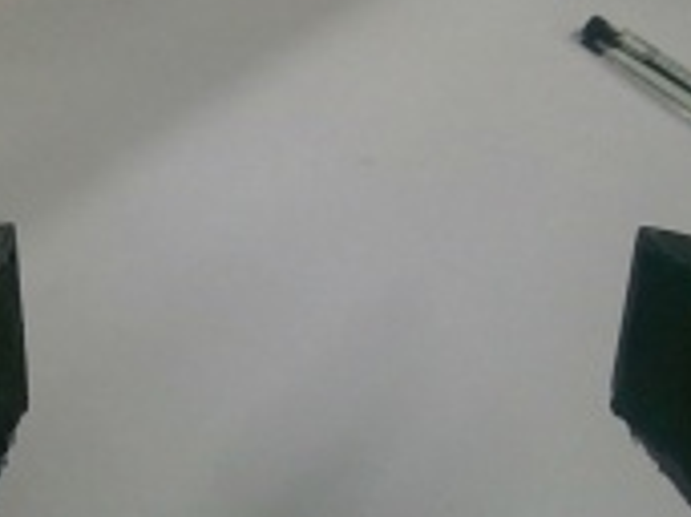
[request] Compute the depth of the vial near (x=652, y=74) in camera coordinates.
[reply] About 298 millimeters.
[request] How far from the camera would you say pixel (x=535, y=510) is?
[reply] Maybe 197 millimeters.
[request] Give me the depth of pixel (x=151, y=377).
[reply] About 194 millimeters.
